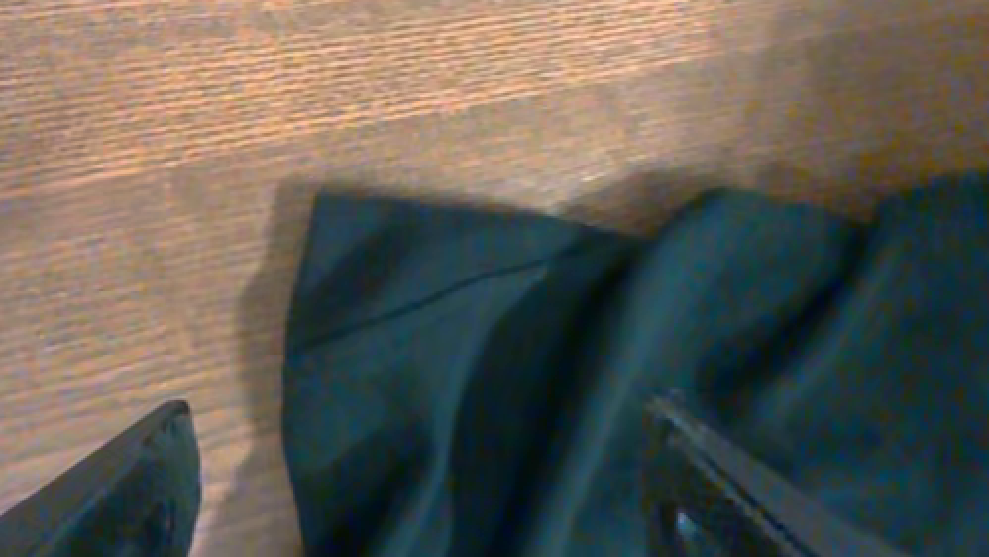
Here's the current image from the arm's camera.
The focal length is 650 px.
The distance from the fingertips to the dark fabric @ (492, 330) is 4.1 in.
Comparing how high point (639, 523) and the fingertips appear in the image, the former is lower.
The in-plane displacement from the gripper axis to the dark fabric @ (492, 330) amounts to 0.9 in to the right and 1.9 in down.
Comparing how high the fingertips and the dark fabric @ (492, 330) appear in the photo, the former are lower.
